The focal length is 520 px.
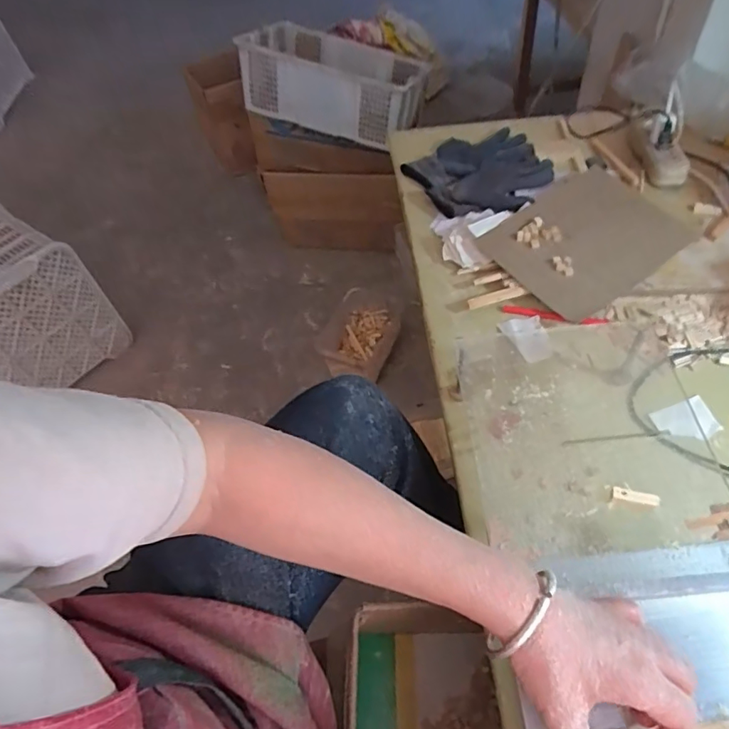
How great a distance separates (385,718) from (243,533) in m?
0.474

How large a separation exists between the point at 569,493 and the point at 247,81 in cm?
110.7

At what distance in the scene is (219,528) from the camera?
33.3 centimetres

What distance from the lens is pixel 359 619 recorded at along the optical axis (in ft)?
1.804

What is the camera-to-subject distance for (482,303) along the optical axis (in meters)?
0.686

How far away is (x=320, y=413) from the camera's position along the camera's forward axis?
51.4 cm

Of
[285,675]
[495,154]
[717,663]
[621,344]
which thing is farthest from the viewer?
[495,154]

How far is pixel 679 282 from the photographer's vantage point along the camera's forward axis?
0.677 metres

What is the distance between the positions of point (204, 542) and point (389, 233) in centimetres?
124.8

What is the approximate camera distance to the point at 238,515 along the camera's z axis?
31.6cm

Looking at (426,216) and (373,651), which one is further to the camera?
(426,216)

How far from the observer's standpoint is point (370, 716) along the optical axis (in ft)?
2.050

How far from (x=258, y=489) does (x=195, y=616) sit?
19.7 cm

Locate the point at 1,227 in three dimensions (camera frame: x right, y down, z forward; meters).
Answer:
(-0.822, -0.303, 1.324)

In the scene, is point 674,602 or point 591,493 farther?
point 591,493

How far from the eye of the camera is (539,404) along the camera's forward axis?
1.631 feet

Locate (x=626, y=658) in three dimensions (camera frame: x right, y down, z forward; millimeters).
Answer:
(162, 181, 285)

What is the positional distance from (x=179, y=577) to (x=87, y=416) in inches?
9.96

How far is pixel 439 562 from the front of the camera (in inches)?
11.93

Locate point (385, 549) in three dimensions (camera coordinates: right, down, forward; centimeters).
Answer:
(1.4, 11.5, 30.8)

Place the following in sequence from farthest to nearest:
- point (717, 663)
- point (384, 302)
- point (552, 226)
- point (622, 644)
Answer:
point (384, 302), point (552, 226), point (717, 663), point (622, 644)

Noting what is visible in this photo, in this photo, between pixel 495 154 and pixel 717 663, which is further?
pixel 495 154

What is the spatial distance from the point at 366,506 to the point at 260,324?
1285mm
